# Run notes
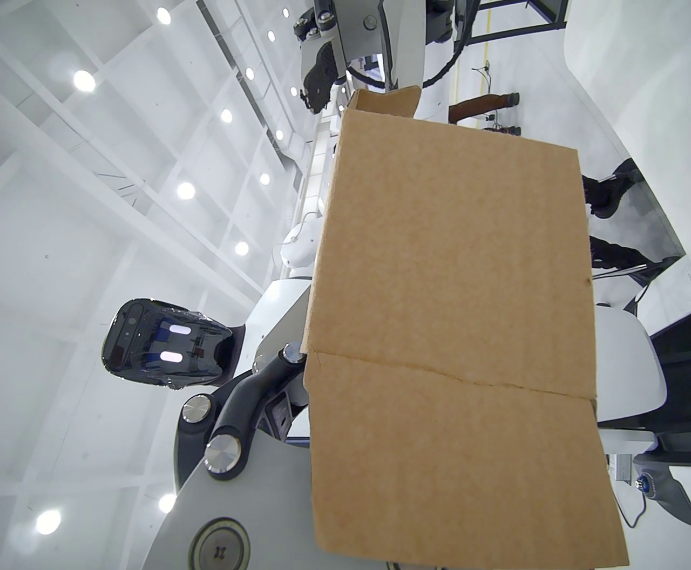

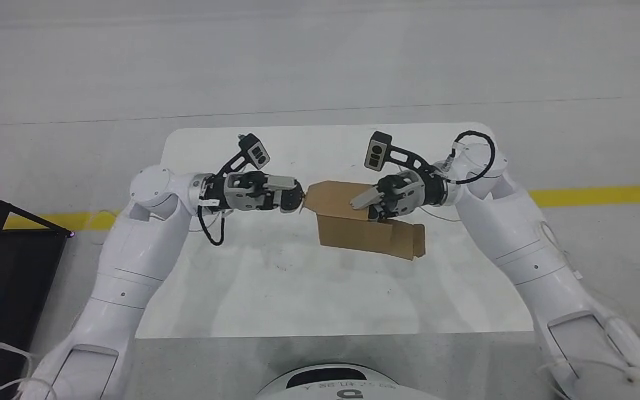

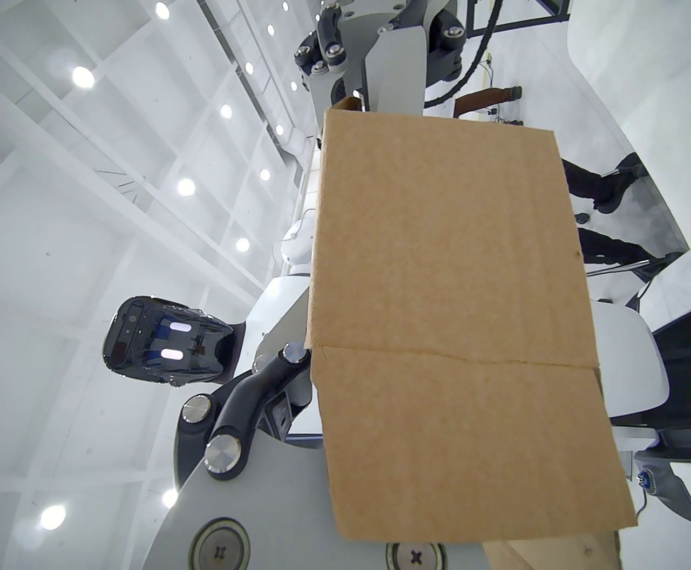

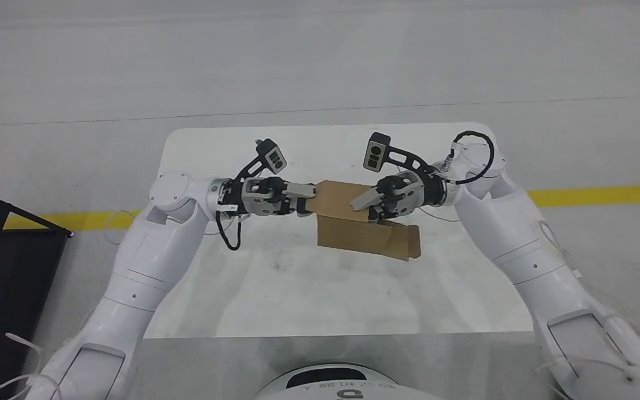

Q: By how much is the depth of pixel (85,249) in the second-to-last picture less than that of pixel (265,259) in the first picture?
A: 270cm.
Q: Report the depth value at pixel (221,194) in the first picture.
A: Roughly 545cm.
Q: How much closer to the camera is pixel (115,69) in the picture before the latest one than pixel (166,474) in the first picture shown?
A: 65cm.
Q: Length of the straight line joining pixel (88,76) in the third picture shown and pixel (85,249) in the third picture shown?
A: Roughly 243cm.
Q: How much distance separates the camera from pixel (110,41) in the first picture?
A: Roughly 346cm.
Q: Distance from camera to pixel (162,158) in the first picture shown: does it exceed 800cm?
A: No.
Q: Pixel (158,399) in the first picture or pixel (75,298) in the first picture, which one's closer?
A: Pixel (75,298) in the first picture.
